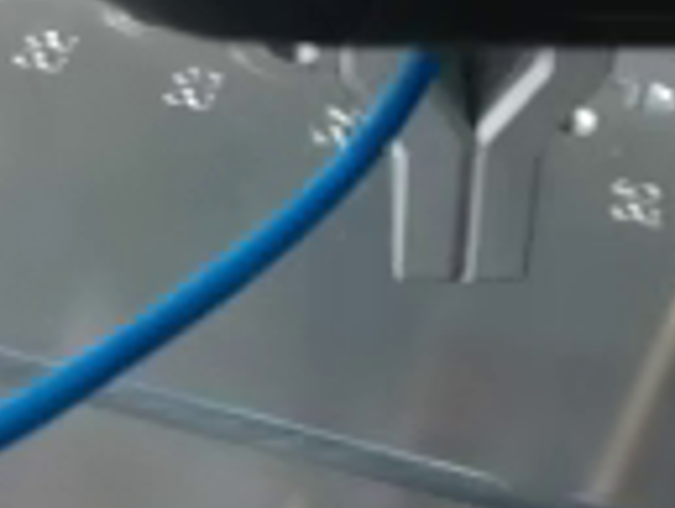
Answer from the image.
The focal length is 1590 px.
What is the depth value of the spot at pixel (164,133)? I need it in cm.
19.9

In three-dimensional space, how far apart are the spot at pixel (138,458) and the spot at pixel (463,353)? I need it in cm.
4.0

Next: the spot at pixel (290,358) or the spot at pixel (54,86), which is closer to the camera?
spot at pixel (290,358)

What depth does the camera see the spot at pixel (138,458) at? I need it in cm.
16.0

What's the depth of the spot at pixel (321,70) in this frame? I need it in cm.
21.5

